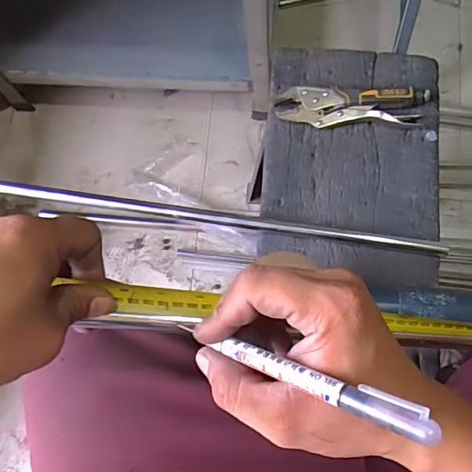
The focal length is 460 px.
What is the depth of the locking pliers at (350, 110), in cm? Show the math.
Edges: (273, 99), (429, 101)
Physical span across the line of sight ≈ 22.3 cm
Span in the image = √((429 - 273)² + (101 - 99)²) = 156 px
Distance from the camera = focal length · physical span / span in the image = 460 · 22.3 / 156 = 65.8 cm
